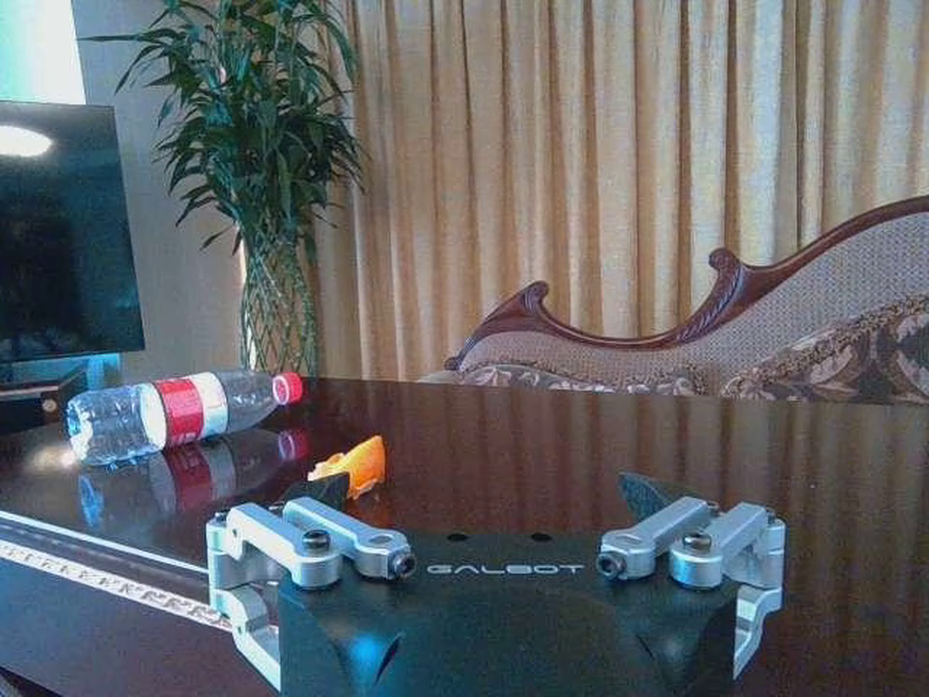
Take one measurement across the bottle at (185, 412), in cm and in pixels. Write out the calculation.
Actual size ~ 5.8 cm
Endpoints: (180, 378), (190, 442)
Size in the image = sqrt((190 - 180)**2 + (442 - 378)**2) = 65 px
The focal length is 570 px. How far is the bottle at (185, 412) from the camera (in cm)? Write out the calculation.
Distance = focal length * actual size / size in the image = 570 * 5.8 / 65 = 50.9 cm
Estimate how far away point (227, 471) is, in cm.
45.4
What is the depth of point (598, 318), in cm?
235.7
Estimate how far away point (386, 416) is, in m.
0.583
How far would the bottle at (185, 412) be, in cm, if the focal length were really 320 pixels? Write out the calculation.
Distance = focal length * actual size / size in the image = 320 * 5.8 / 65 = 28.6 cm
